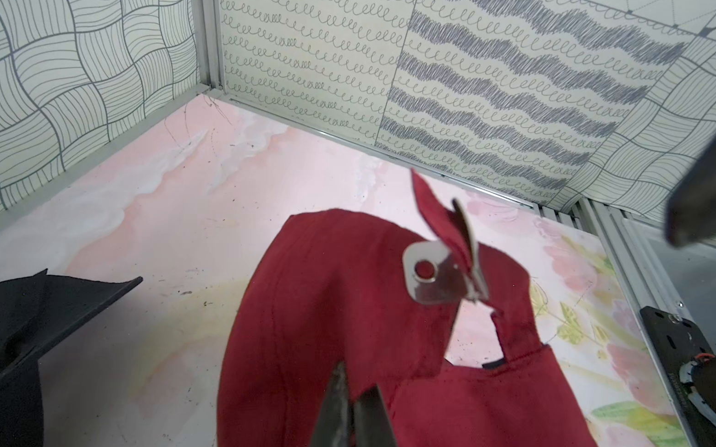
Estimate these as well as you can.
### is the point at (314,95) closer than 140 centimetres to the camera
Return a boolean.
true

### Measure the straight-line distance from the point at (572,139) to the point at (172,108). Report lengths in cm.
66.8

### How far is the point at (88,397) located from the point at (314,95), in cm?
50.3

